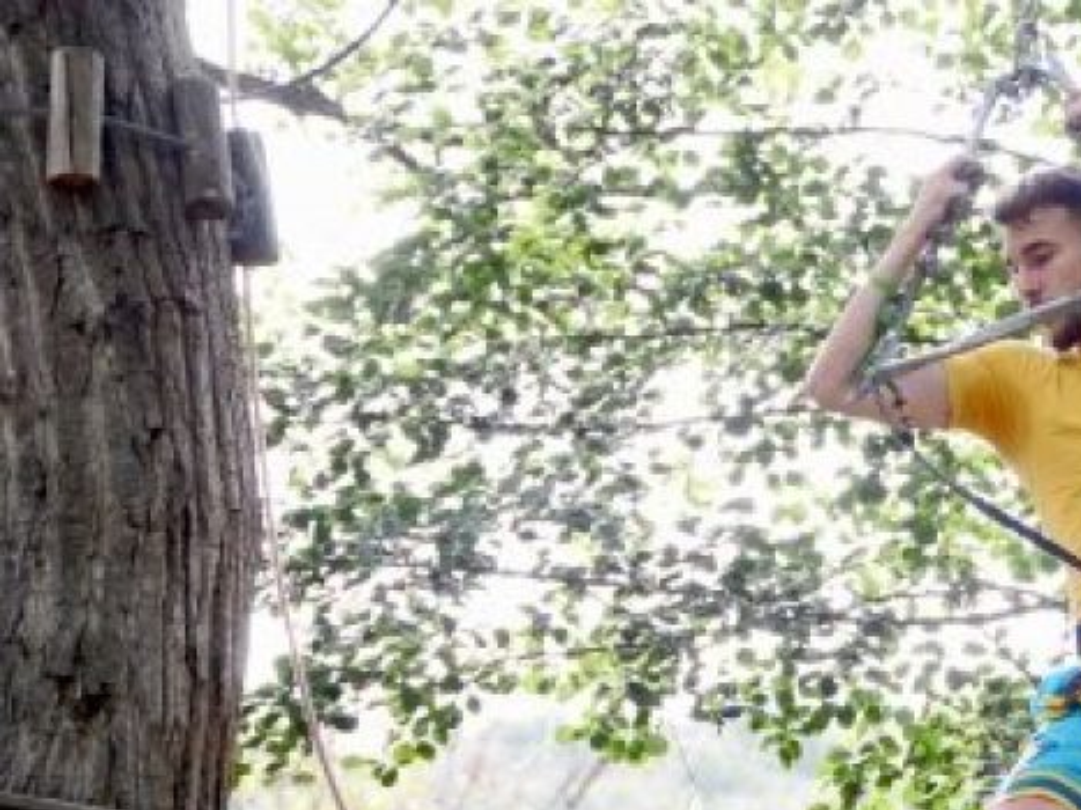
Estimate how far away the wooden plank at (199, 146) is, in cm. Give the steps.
Edges: (195, 74), (212, 219)
True size ≈ 23.5 cm
Apparent size = √((212 - 195)² + (219 - 74)²) = 146 px
Focal length ≈ 6060 px
Distance = focal length × true size / apparent size = 6060 × 23.5 / 146 = 975.4 cm
